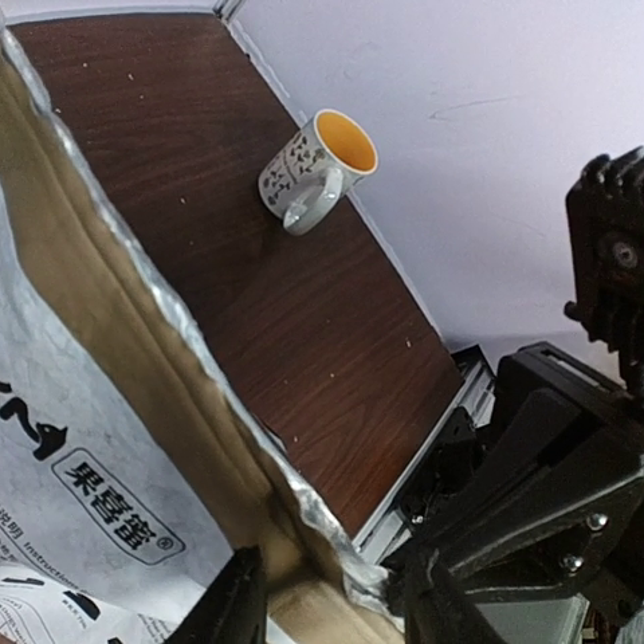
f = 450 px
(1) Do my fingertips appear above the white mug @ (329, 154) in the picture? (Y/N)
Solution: N
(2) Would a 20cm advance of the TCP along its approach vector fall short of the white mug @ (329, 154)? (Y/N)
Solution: Y
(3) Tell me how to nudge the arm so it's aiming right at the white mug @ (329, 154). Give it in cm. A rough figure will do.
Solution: left by 1, then up by 8
